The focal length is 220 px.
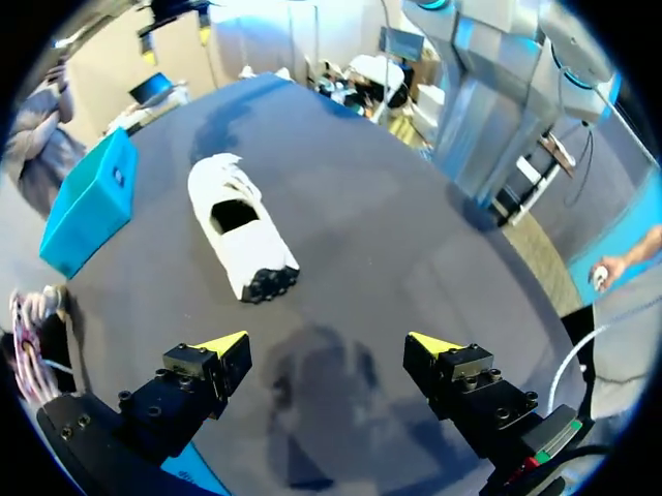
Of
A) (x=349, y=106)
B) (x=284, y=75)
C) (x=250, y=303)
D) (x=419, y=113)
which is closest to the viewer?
(x=250, y=303)

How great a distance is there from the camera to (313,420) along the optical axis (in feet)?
0.66

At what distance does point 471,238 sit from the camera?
330 millimetres

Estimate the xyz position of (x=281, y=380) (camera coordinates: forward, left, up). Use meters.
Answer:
(0.225, 0.056, -0.153)

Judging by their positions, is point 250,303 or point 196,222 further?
point 196,222

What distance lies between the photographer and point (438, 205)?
0.36 meters

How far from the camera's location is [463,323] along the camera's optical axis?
26.0 centimetres

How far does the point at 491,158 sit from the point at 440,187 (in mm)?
380

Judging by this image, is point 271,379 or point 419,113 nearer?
point 271,379

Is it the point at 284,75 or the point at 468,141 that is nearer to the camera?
the point at 468,141

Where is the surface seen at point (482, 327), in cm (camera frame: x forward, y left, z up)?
(25.5, -23.0, -11.1)

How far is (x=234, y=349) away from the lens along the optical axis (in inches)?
3.20

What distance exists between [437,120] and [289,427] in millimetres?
2208

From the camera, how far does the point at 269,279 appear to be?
0.22 metres

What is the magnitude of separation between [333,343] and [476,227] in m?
0.33

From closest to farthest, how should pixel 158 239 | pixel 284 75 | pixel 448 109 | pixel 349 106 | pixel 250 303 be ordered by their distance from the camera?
pixel 250 303, pixel 158 239, pixel 448 109, pixel 349 106, pixel 284 75

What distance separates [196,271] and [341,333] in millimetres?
232

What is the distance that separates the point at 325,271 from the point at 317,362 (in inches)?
4.76

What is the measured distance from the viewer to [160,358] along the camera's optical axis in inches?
8.68

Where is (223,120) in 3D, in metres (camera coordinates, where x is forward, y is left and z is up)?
(0.513, 0.315, 0.398)

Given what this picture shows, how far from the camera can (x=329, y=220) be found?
0.34m

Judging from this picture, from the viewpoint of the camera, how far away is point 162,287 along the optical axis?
27.3 centimetres

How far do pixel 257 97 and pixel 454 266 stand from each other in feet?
2.53
